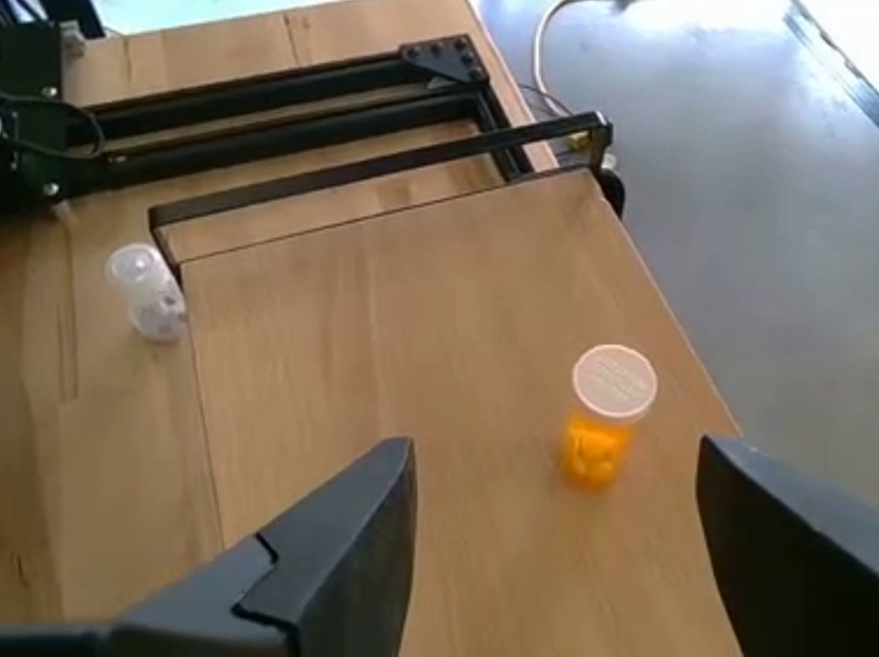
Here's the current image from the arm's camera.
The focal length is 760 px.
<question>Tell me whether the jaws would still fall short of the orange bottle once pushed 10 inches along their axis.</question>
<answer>No.</answer>
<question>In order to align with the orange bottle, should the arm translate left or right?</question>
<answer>right</answer>
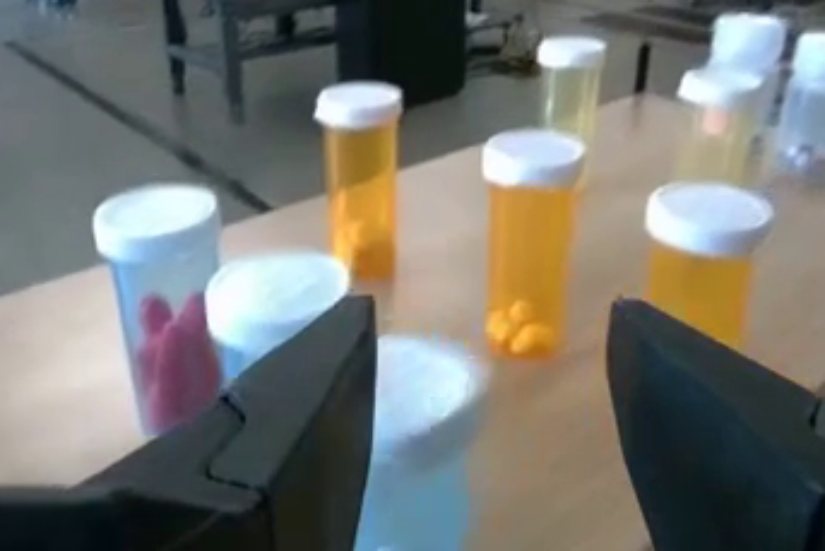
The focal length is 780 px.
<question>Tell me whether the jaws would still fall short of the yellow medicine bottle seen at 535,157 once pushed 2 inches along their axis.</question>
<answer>Yes.</answer>
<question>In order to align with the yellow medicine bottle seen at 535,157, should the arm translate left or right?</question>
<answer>right</answer>
